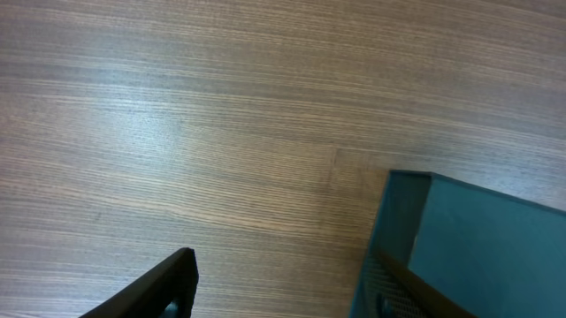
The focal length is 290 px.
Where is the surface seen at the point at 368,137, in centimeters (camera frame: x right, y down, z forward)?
(9.1, -2.4, 30.8)

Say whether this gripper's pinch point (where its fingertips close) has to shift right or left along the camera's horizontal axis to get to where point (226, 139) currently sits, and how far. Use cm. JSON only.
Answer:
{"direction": "left", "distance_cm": 5.8}

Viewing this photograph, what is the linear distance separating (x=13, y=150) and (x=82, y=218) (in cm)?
9.7

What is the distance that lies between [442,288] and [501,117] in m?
0.21

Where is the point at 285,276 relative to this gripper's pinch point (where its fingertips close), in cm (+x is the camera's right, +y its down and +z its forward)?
(0.3, 9.1, 20.9)

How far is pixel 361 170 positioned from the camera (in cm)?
30.8

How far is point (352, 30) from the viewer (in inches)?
12.04

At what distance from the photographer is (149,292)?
6.4 centimetres

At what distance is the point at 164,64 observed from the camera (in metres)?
0.30

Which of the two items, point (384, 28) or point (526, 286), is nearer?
point (526, 286)

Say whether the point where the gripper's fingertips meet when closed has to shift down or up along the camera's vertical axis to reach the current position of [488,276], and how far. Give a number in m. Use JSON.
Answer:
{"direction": "down", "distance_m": 0.061}

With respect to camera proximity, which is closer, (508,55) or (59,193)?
(59,193)

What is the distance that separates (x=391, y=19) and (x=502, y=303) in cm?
28.7

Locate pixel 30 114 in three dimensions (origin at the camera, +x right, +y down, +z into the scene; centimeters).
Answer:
(-25.8, -4.6, 28.9)

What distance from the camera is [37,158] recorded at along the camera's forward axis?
290 mm

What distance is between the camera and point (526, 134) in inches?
12.51

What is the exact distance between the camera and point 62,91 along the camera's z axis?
0.954ft

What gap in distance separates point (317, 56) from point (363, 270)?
236mm

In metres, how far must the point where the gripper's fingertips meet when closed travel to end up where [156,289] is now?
0.04

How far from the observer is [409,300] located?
6.6 cm

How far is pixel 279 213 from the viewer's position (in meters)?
0.30

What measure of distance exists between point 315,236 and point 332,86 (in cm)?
16.1

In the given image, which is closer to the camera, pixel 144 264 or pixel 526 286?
pixel 526 286

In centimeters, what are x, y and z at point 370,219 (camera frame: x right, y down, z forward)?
(9.3, 6.4, 30.9)

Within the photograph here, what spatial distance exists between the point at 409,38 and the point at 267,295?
1.036 feet

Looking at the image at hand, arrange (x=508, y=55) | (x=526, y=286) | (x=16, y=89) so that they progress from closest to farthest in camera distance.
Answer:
(x=526, y=286), (x=16, y=89), (x=508, y=55)

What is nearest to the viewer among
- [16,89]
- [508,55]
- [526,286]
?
[526,286]
